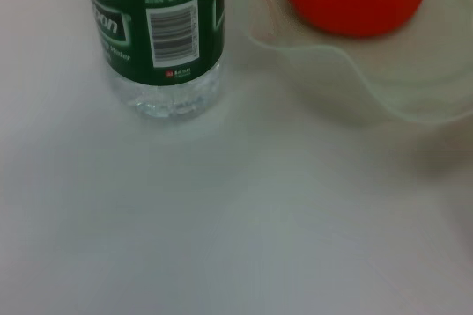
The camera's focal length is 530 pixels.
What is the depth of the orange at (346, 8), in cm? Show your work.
Actual size: about 6.5 cm
Edge pixels: (293, 8), (417, 8)
Size in the image = 417 - 293 = 124 px
Distance from the camera = focal length * actual size / size in the image = 530 * 6.5 / 124 = 27.8 cm
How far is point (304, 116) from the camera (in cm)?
27.3
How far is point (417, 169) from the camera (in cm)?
25.4
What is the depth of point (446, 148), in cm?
26.0
